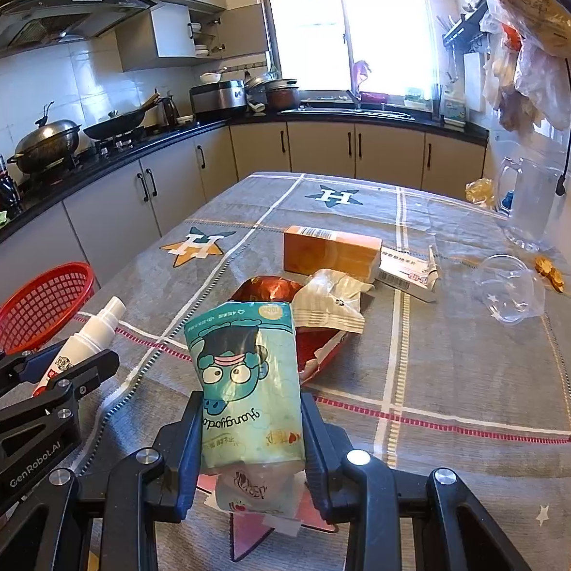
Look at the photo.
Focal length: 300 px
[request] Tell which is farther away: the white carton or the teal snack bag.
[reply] the white carton
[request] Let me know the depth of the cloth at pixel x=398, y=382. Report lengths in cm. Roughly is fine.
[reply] ~21 centimeters
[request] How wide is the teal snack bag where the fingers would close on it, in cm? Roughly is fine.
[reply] ~4 centimeters
